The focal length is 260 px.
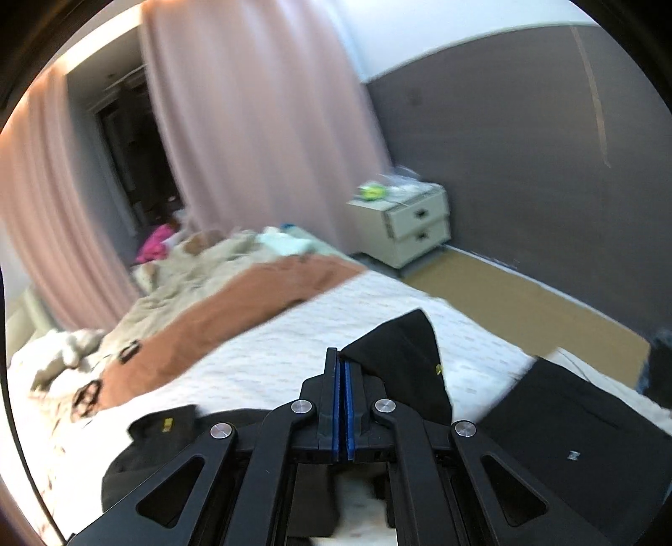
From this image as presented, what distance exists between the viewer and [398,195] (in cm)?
125.2

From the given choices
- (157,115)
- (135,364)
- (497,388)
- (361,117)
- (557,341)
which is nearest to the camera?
(497,388)

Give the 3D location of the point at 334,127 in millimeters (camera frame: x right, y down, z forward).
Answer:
(-32, -901, 1255)

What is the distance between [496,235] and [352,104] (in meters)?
1.088

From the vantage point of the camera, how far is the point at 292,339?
56.9 centimetres

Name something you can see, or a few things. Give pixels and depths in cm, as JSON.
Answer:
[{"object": "pale two-drawer nightstand", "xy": [412, 227], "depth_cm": 123.3}]

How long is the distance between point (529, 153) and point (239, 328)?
1.191 meters

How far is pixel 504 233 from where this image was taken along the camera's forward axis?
1045 mm

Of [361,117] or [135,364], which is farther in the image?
[361,117]

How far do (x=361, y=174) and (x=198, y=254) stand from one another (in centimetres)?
104.6

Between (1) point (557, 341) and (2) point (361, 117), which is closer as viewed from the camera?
(1) point (557, 341)

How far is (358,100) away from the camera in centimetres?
124.9

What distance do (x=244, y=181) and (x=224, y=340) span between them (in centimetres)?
93.2

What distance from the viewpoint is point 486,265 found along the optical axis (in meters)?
1.224

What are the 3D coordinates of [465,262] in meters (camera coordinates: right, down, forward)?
(0.693, -0.146, 1.304)

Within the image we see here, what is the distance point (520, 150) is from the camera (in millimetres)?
743

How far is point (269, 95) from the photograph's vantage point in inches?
41.74

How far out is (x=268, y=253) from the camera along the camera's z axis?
91.1cm
